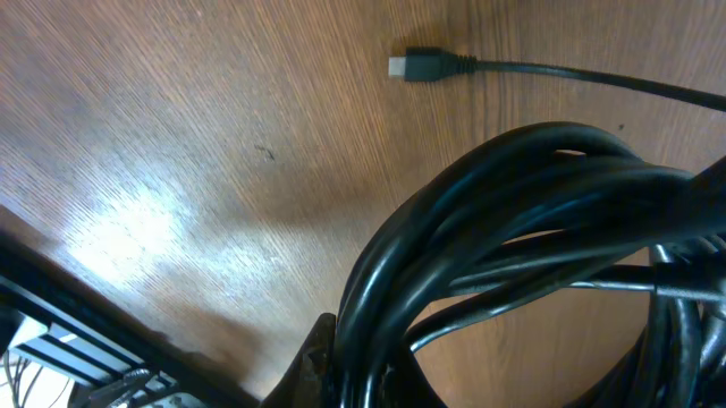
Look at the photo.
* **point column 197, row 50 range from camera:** 0.20 metres
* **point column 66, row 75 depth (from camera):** 0.19 metres
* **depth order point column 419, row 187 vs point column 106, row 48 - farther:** point column 419, row 187
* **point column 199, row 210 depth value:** 0.26 metres
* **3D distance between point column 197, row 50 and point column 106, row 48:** 0.04 metres
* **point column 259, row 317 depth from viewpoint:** 0.35 metres
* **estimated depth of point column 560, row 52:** 0.25 metres
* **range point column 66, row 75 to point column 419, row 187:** 0.23 metres
